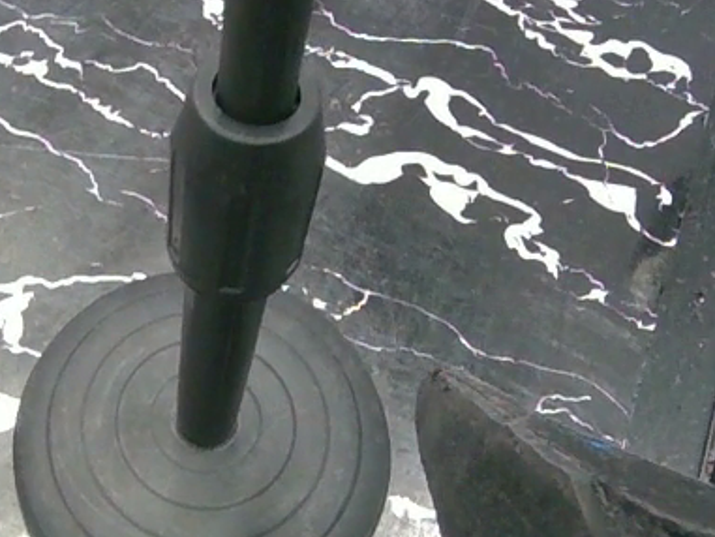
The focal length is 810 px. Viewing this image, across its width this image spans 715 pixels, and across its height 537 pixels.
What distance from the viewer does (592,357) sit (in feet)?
0.940

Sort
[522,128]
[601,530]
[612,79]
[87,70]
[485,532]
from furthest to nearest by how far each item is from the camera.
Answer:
[612,79] > [522,128] > [87,70] > [485,532] > [601,530]

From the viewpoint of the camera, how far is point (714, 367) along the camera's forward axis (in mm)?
298

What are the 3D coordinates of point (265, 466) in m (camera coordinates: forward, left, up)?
(0.239, 0.028, -0.059)

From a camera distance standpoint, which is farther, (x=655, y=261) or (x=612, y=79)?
(x=612, y=79)

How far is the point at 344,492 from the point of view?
9.51 inches

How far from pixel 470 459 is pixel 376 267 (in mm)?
161

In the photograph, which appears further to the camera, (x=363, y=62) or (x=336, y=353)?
(x=363, y=62)

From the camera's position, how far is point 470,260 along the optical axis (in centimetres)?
29.7

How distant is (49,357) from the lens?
23.4 cm

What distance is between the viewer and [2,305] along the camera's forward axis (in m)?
0.247

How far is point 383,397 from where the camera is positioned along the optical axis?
26.2 centimetres

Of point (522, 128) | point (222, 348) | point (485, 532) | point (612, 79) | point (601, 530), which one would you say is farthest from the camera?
point (612, 79)

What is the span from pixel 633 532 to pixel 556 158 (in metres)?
0.260

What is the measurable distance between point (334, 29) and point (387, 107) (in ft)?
0.152

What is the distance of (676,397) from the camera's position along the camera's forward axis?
288mm

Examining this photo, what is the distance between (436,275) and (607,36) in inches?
6.03

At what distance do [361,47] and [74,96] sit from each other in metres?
0.119

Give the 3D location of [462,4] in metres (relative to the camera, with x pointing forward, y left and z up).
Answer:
(0.369, -0.043, 0.114)

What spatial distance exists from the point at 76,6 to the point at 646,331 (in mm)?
250

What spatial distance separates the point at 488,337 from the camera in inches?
11.12

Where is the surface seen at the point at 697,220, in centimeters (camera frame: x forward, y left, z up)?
(33.1, -12.2, 1.7)

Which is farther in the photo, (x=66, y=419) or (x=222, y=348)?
(x=66, y=419)
